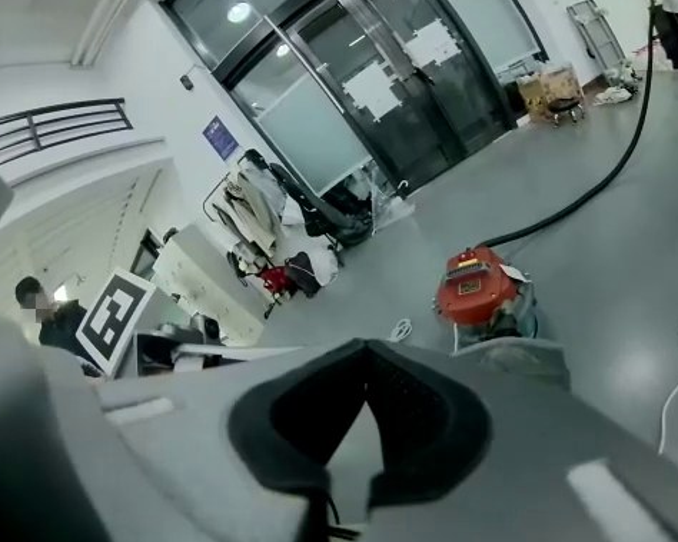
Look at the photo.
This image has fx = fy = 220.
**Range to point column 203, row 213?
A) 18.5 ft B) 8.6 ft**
B)

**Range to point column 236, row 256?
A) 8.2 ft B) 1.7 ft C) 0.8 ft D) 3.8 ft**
A)

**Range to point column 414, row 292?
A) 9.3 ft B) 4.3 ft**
B)

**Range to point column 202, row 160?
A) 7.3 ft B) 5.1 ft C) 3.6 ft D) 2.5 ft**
A)

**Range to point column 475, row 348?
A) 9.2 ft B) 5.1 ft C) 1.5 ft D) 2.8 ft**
C)

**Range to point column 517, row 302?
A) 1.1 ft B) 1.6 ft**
B)

